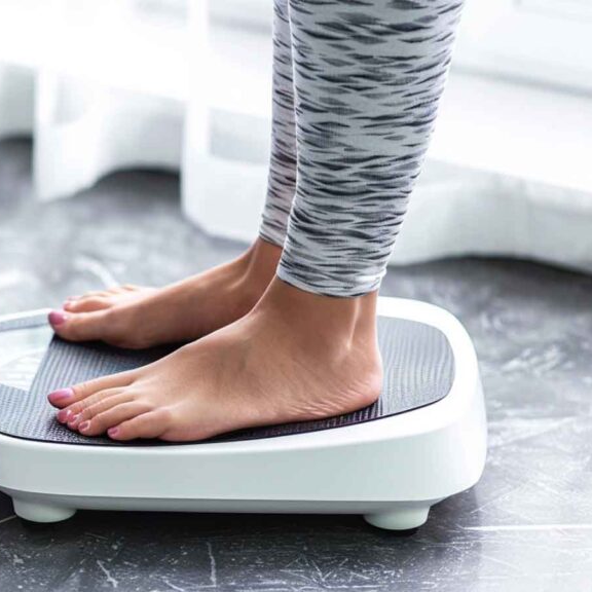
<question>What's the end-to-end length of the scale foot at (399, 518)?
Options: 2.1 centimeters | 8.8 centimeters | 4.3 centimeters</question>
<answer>4.3 centimeters</answer>
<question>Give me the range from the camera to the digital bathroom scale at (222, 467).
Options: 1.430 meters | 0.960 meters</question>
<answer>1.430 meters</answer>
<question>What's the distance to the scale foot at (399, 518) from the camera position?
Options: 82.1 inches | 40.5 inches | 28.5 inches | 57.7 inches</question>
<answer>57.7 inches</answer>
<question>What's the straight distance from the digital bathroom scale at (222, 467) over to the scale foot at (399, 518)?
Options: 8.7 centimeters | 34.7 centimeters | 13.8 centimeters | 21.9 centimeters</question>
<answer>13.8 centimeters</answer>
